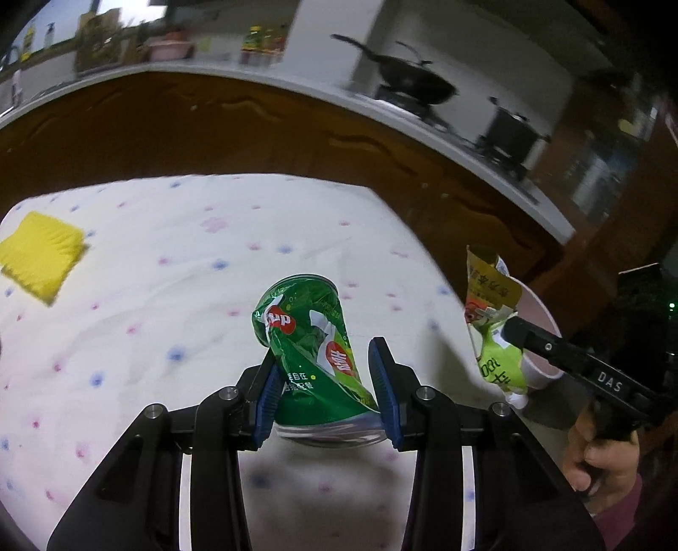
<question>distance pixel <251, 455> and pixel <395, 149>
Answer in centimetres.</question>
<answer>approximately 76.4 centimetres</answer>
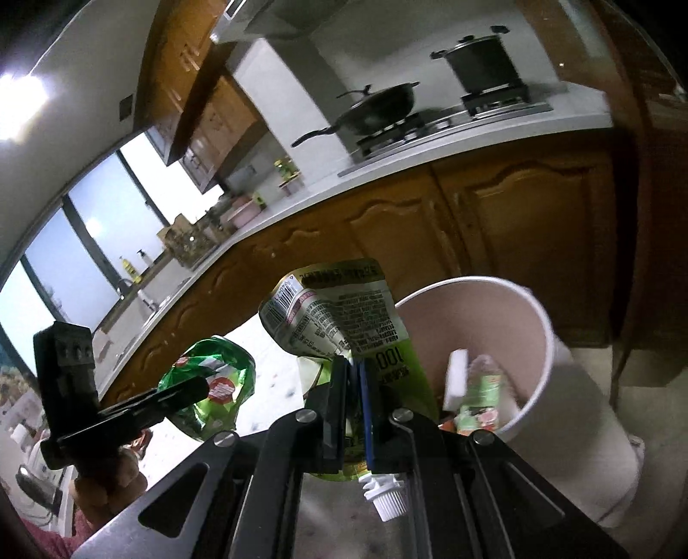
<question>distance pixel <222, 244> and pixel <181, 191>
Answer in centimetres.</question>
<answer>approximately 72.8 centimetres</answer>
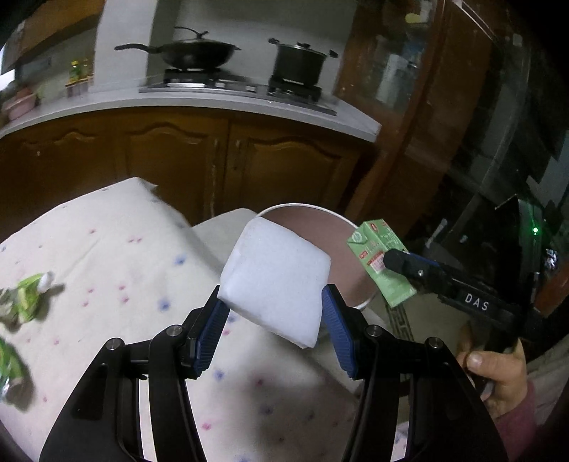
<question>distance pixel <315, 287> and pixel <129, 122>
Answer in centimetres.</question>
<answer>approximately 77.2 centimetres</answer>
